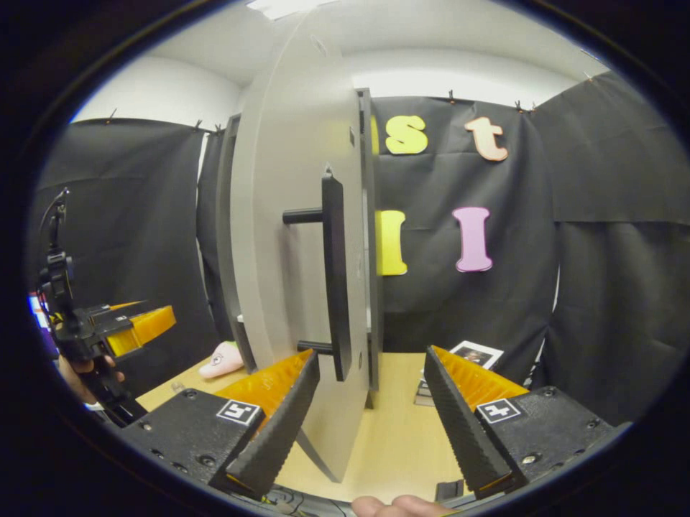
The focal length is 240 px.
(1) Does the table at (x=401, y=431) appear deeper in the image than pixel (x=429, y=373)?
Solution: Yes.
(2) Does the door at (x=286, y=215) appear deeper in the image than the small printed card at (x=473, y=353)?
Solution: No.
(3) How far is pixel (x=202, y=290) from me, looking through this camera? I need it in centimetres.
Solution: Roughly 76.8 cm from the viewpoint.
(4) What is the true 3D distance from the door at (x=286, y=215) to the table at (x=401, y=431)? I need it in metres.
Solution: Close to 0.521 m.
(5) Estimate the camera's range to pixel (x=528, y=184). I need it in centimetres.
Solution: Roughly 50.3 cm from the viewpoint.
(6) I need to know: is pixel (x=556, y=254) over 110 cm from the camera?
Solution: No.
